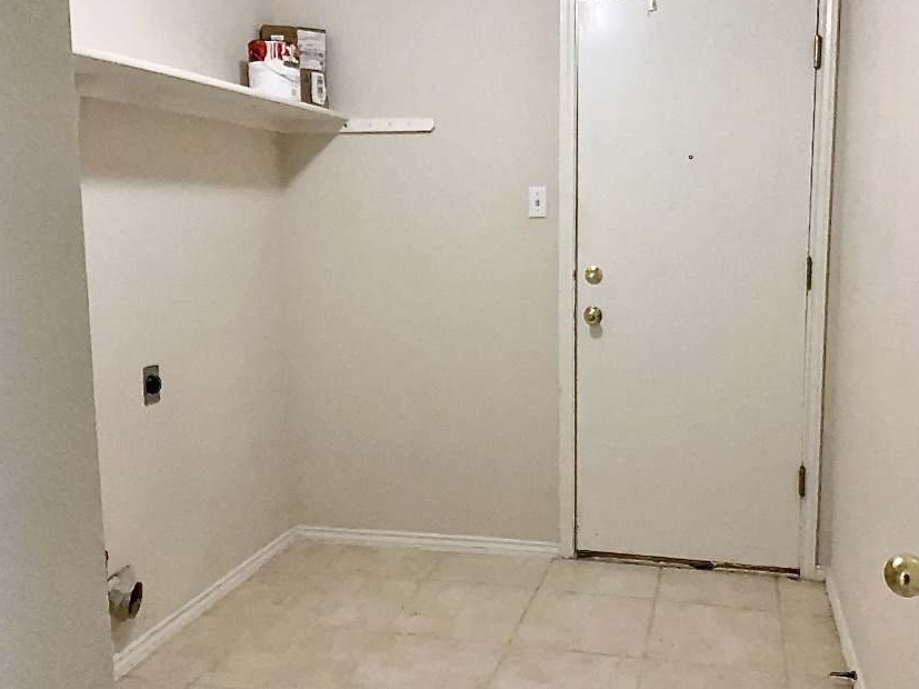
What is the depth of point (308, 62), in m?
3.13
